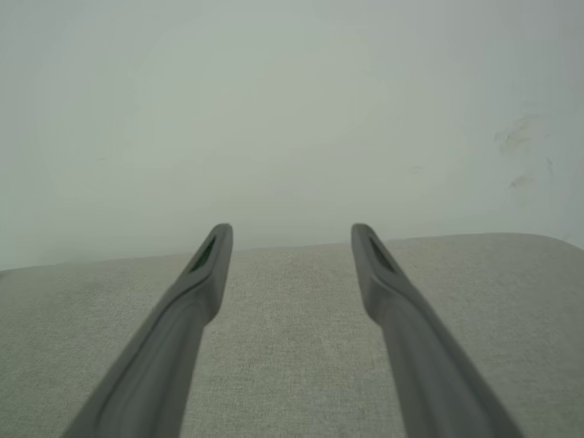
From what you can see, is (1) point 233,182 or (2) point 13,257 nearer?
(1) point 233,182

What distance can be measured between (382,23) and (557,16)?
30.0 centimetres

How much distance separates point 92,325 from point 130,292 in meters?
0.07

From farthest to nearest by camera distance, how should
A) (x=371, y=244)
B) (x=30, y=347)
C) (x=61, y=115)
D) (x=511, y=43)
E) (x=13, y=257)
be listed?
(x=13, y=257) → (x=61, y=115) → (x=511, y=43) → (x=30, y=347) → (x=371, y=244)

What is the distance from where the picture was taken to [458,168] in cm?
58.8

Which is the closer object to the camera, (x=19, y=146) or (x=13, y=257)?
(x=19, y=146)

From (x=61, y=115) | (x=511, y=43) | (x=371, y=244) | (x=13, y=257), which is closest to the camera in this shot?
(x=371, y=244)

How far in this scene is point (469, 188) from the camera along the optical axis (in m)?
0.60

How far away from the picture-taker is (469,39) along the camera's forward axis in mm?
505

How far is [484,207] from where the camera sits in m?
0.61

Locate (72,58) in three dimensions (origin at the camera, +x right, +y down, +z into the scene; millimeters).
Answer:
(-431, -316, 555)

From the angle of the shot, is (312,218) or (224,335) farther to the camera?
(312,218)

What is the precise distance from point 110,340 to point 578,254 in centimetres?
60.2

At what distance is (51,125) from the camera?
0.61 metres

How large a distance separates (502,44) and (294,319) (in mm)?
583

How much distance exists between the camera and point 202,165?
618 mm

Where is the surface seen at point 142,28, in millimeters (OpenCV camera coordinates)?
(-277, -351, 529)

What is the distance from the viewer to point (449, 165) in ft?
1.92

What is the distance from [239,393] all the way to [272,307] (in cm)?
10.7

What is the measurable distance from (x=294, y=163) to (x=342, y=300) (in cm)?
34.2

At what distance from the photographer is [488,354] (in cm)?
25.1

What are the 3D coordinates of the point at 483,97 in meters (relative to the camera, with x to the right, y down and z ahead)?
(0.352, -0.224, 0.538)

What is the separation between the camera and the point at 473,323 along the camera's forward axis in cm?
28.5
